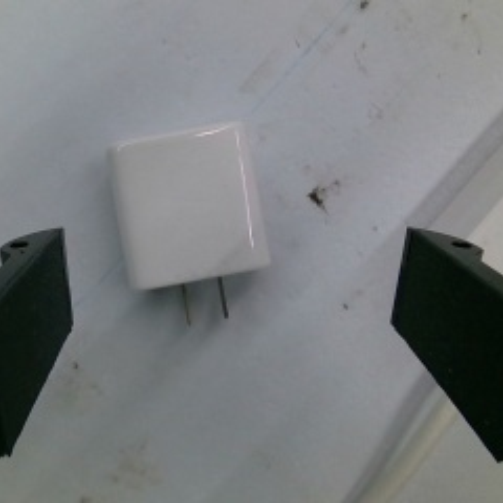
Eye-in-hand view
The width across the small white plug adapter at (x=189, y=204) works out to four centimetres.
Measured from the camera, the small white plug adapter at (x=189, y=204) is fourteen centimetres away.
